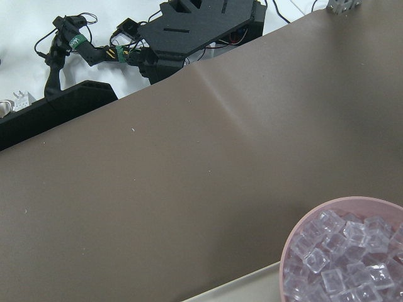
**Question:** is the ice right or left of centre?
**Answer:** right

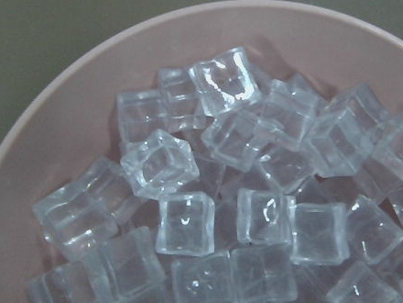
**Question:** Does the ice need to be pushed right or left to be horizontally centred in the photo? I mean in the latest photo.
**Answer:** left

